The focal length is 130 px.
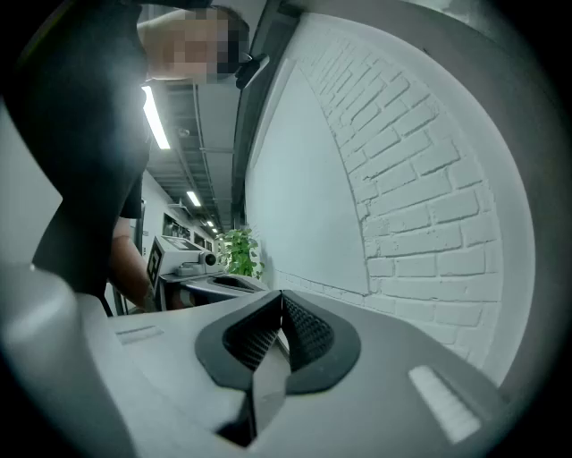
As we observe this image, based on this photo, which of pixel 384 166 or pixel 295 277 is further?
pixel 295 277

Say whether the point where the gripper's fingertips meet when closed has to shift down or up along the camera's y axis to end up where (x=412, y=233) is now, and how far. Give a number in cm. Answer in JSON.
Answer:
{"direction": "up", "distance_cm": 3.6}

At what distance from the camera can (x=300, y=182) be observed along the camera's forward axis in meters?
0.775

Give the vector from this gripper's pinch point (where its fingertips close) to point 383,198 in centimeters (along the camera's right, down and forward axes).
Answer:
(29.3, -13.7, 23.8)

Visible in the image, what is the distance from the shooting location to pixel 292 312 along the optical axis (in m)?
0.089

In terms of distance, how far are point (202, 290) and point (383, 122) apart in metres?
0.550

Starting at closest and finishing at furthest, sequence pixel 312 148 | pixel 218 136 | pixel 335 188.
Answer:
pixel 335 188, pixel 312 148, pixel 218 136

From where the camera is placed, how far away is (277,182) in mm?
1128

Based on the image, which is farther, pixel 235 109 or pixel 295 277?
pixel 235 109

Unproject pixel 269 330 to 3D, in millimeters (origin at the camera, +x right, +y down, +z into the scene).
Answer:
(-13, 79, 88)

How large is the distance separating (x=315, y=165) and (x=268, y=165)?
833mm

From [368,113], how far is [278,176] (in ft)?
2.804

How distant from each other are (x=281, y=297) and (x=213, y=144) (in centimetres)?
236.6

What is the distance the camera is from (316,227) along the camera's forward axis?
0.674 m

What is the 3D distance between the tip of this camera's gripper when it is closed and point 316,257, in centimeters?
62.2

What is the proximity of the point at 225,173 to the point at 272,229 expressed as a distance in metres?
1.937

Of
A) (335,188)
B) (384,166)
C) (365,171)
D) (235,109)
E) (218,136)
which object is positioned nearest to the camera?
(384,166)

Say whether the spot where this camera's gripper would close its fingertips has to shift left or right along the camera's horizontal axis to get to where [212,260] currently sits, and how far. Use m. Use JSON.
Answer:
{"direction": "left", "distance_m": 0.102}

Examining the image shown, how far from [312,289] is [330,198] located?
1.755ft

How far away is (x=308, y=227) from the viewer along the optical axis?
747 millimetres

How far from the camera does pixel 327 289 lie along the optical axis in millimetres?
623

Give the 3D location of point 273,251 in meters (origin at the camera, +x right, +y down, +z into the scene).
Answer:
(-0.133, 0.263, 1.379)

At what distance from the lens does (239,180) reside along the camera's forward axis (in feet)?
9.486

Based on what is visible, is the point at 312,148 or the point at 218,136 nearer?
the point at 312,148

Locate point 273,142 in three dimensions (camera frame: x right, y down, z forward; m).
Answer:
(-0.129, -0.789, 1.150)

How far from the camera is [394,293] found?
0.319 m

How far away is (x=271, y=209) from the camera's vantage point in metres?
1.359
